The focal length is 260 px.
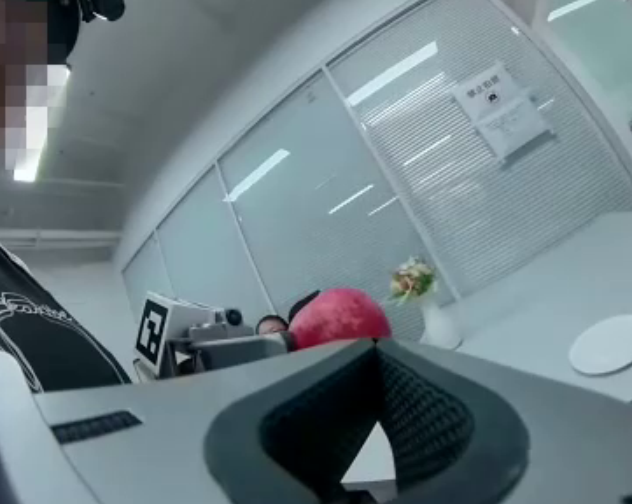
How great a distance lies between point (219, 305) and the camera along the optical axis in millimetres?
2181

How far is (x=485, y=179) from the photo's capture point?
1082 millimetres

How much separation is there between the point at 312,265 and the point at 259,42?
5.984 ft

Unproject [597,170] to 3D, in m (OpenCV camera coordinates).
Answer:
(1.318, -0.353, 0.765)

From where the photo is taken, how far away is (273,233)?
5.929 feet

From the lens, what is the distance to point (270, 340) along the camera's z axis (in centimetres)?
19.0

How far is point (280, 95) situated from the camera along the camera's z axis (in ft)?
5.482

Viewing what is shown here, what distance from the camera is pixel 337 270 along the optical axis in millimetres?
1582

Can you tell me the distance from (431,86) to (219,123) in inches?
66.96

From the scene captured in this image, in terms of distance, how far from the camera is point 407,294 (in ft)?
2.499

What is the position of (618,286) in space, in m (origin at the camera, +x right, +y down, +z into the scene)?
(0.673, 0.112, 0.362)

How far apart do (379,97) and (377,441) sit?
1.558 m

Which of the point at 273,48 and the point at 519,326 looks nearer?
the point at 519,326

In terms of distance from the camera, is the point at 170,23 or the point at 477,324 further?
the point at 170,23

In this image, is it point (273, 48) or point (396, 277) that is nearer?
point (396, 277)

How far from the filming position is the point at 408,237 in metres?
1.334

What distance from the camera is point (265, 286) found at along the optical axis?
1.893 metres

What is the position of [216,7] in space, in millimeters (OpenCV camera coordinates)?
(-1069, -2159, 1862)

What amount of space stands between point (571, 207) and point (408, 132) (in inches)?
36.92

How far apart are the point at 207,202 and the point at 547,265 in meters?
2.296

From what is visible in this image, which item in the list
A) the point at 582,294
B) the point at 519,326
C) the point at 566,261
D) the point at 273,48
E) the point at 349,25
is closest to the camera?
the point at 582,294

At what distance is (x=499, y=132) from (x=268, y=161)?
145.3 cm

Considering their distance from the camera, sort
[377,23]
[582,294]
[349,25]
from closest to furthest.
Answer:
[582,294] → [377,23] → [349,25]
